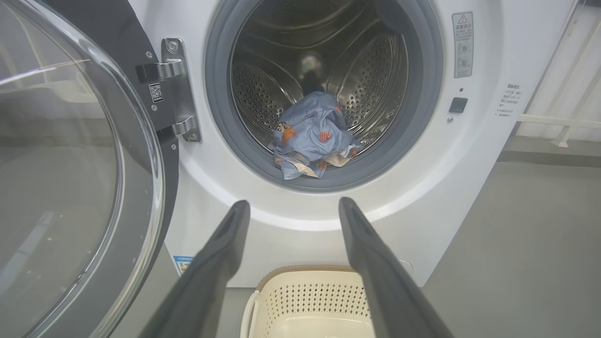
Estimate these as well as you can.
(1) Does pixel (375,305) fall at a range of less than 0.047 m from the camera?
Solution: no
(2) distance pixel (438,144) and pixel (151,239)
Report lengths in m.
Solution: 0.418
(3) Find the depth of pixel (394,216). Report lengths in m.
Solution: 0.434
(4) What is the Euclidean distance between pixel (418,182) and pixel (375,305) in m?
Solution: 0.394
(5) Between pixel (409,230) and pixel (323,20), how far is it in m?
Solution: 0.535
